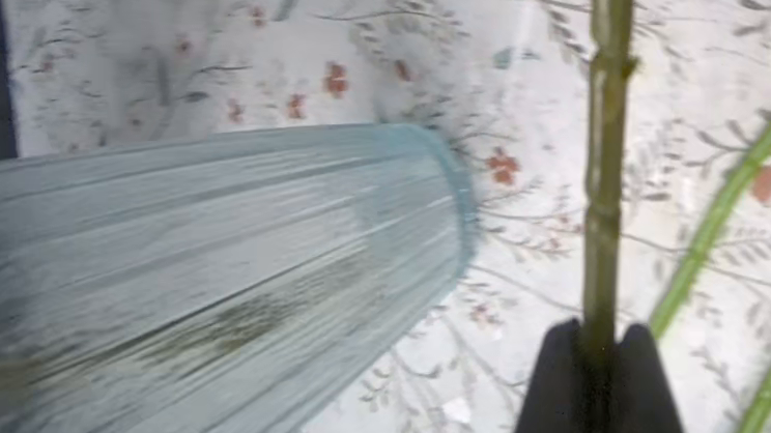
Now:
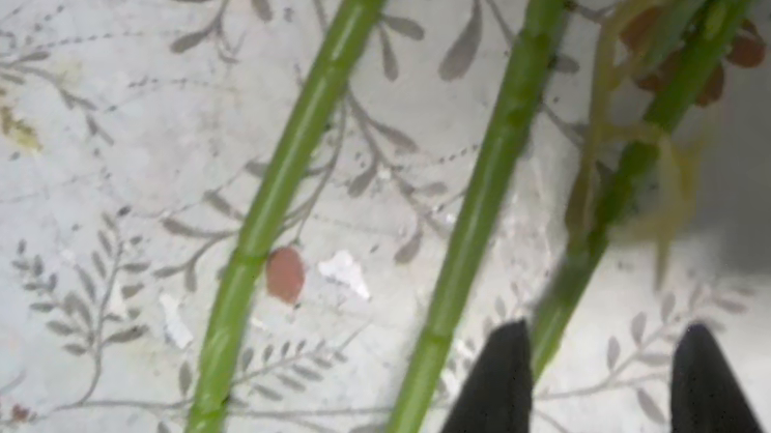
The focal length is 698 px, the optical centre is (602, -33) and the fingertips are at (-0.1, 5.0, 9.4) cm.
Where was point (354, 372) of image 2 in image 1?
out of view
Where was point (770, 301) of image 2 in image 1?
out of view
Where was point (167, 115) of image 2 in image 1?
[719, 70]
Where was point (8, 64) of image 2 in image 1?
[641, 24]
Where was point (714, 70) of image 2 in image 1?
out of view
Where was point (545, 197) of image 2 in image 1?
out of view
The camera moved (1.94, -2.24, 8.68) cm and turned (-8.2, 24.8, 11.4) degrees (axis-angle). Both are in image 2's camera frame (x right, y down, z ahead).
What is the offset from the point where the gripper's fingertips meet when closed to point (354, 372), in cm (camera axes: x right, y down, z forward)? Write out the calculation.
Same point in image 1: out of view, so can't triangulate
Depth by eye ≈ 12.2 cm
Right of the camera ≈ -4.3 cm
Down from the camera ≈ 6.6 cm
Offset = (right, down, depth) − fingertips = (-4.3, 6.6, 12.2) − (-0.1, 5.0, 9.4) = (-4.2, 1.6, 2.8) cm
Between the fingers? no
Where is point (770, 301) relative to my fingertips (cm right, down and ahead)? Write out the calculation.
Same point in image 1: out of view, so can't triangulate
Depth by eye ≈ 10.6 cm
Right of the camera ≈ 2.6 cm
Down from the camera ≈ 4.8 cm
Offset = (right, down, depth) − fingertips = (2.6, 4.8, 10.6) − (-0.1, 5.0, 9.4) = (2.7, -0.2, 1.2) cm
Between the fingers? maybe
